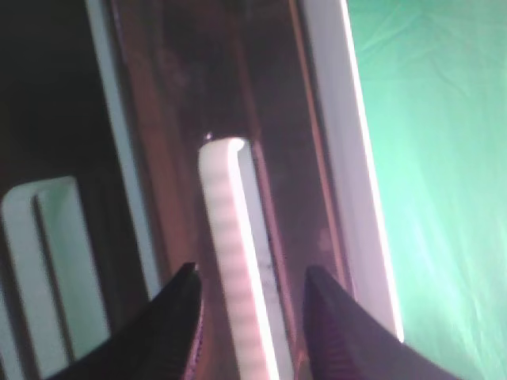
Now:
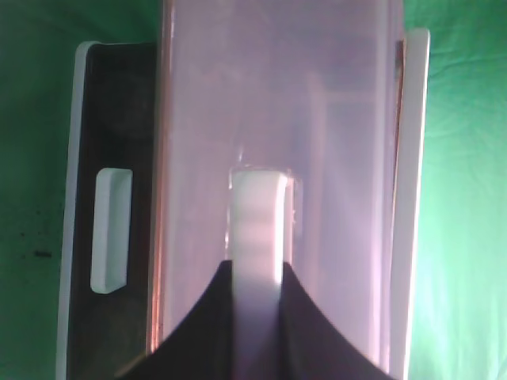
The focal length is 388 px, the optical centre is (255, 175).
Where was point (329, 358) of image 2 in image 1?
on the gripper
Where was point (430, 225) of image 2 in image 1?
[405, 154]
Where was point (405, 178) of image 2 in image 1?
[337, 99]
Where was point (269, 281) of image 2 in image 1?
moved
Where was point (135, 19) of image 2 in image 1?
out of view
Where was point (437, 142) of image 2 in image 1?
[389, 46]
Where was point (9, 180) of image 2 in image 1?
out of view
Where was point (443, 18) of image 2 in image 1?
out of view
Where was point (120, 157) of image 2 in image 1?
out of view
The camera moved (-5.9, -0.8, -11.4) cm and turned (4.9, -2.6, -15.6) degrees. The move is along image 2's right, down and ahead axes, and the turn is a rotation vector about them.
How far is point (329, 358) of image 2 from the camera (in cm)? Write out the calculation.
Same point in image 1: it moves with the camera, so can't triangulate
Depth ≈ 7.0 cm
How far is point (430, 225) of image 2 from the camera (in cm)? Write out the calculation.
Same point in image 1: (405, 154)
Lens distortion: small
Without the rotation = (405, 154) rotated by (-4.9, 2.6, 15.6) degrees = (422, 231)
Shift in x = 422 − 430 = -8 px, too small to triangulate
Depth ≈ 47.1 cm
